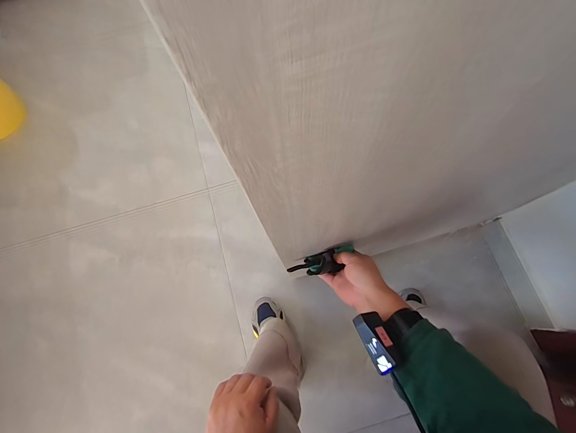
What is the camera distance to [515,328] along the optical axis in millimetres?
856

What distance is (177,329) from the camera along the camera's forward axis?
87.1 cm

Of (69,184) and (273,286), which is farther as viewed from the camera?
(69,184)

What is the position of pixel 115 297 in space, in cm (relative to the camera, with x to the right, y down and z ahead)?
(-50.5, 23.6, 90.1)

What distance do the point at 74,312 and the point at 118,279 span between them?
0.15m

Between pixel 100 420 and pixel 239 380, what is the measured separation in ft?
2.08

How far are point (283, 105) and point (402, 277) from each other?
23.16 inches

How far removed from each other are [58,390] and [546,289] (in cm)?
129.7

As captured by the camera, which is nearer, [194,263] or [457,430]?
[457,430]

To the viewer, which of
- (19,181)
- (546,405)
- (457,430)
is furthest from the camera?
(19,181)

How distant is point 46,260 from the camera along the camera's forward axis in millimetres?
925

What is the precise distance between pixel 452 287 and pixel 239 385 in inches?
27.60

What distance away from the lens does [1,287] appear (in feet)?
2.95

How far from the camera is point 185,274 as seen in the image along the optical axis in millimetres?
924

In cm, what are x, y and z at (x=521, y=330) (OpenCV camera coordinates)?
(64.6, 31.5, 85.0)

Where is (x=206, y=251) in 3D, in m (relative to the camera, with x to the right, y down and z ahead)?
(-0.250, 0.107, 0.940)

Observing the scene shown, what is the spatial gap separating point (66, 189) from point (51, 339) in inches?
18.37

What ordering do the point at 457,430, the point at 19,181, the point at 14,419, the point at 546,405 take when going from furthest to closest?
the point at 19,181
the point at 14,419
the point at 546,405
the point at 457,430

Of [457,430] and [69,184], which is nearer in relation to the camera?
[457,430]

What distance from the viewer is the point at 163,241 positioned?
0.96 metres

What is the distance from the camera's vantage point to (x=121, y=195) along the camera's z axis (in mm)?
994

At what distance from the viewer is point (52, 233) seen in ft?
3.20

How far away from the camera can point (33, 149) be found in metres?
1.02
